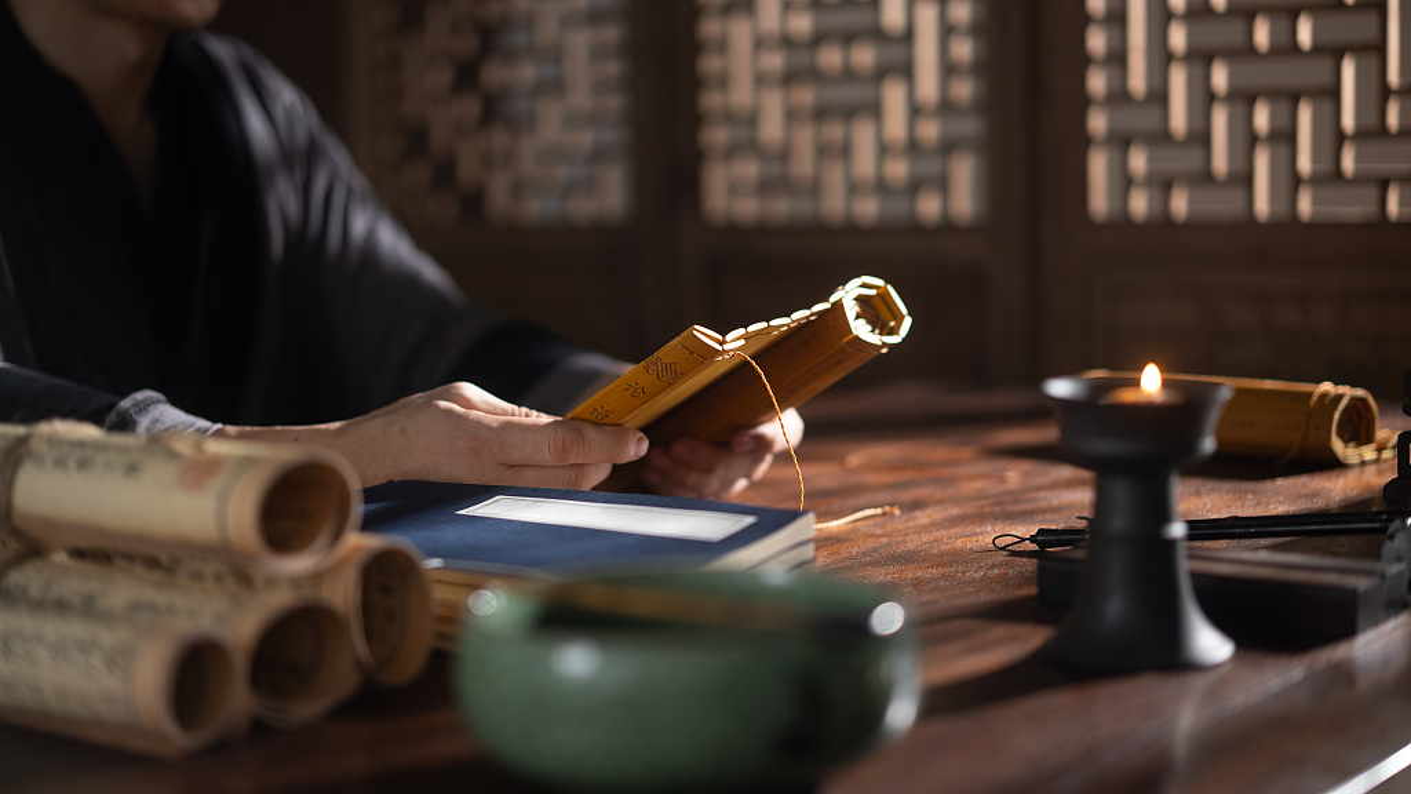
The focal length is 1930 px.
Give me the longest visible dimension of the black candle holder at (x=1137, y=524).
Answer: approximately 4.6 inches
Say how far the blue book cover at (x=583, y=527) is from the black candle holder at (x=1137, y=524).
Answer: approximately 10.1 inches
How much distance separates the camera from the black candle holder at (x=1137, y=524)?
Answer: approximately 30.5 inches
